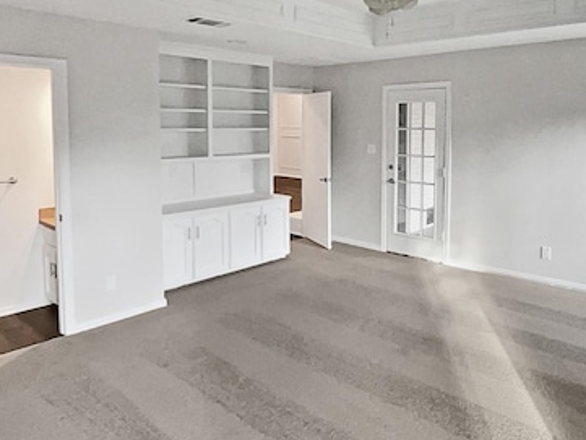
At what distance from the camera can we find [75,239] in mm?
4633

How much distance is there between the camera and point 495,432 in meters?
2.94

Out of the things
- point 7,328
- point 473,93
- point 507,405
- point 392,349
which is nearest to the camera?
point 507,405

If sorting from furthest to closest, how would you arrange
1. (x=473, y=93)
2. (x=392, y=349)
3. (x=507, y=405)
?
1. (x=473, y=93)
2. (x=392, y=349)
3. (x=507, y=405)

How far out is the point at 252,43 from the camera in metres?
5.59

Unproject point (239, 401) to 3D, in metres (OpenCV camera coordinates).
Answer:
(-0.30, 1.05, 3.40)

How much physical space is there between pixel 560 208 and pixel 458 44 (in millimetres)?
1884

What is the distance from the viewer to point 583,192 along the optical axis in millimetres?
5211

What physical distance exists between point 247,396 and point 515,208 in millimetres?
3641

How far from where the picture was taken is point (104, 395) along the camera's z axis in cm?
356

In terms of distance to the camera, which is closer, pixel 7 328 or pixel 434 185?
pixel 7 328

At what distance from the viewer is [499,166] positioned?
5.85 m

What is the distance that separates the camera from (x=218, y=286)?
230 inches

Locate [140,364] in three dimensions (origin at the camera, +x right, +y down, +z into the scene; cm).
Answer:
(-100, 96, 399)

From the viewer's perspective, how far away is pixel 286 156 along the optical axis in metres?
9.69

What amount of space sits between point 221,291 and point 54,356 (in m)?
1.76

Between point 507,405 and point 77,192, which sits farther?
point 77,192

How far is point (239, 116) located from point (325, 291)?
2.38 metres

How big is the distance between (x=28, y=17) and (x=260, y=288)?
2963 millimetres

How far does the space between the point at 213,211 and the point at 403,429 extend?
3505 mm

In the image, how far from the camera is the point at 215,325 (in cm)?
471

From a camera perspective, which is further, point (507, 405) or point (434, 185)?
point (434, 185)

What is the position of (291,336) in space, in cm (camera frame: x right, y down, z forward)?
(0, 89, 442)
